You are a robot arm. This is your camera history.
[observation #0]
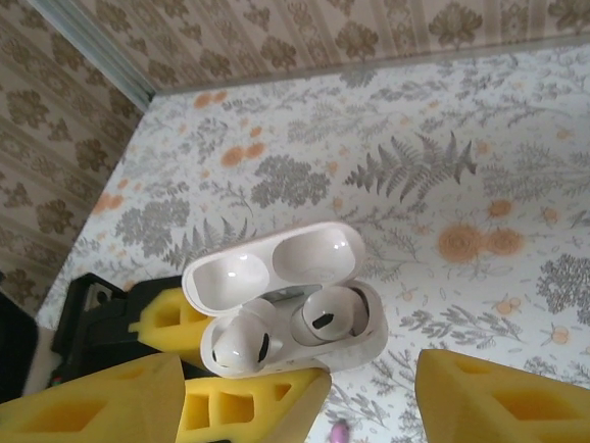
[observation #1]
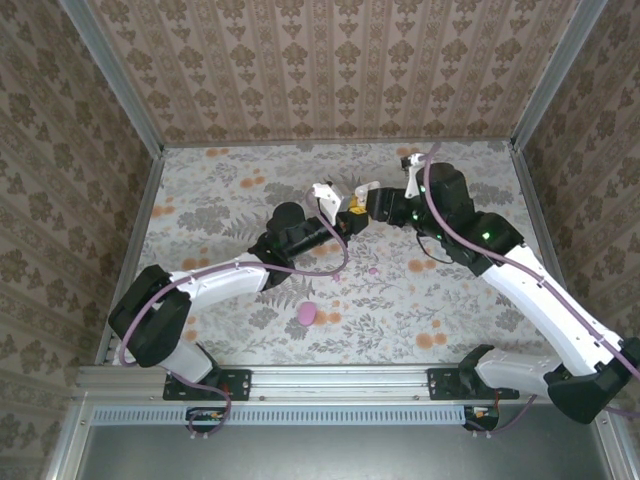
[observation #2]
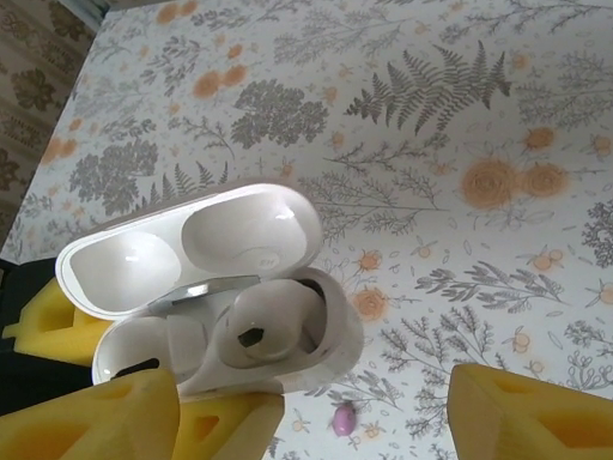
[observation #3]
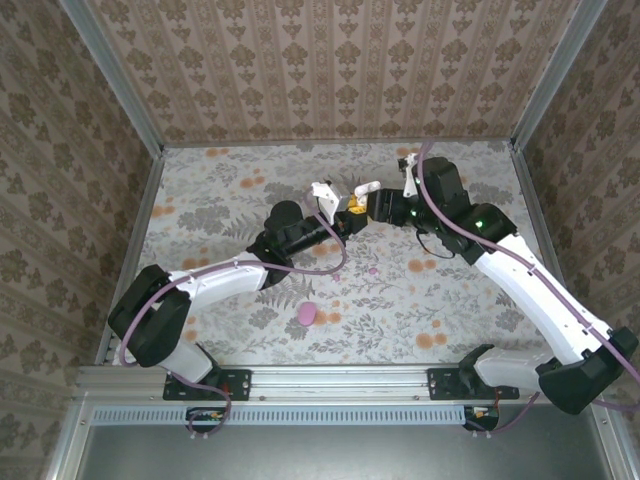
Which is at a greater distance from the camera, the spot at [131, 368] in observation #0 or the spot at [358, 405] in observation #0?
The spot at [358, 405] in observation #0 is farther.
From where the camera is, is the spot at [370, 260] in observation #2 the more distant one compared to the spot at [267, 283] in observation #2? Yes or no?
yes
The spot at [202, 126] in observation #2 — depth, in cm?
Looks like 56.0 cm.
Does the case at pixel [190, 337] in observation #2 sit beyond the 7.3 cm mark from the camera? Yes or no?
yes
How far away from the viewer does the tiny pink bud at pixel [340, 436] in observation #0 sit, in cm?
Maybe 36.8 cm.
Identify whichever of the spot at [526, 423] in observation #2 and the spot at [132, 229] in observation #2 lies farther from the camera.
The spot at [132, 229] in observation #2.
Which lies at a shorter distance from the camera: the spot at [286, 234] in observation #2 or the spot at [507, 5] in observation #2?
The spot at [286, 234] in observation #2, by the look of it.
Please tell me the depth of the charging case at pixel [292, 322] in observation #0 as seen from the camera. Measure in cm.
12.2 cm from the camera.
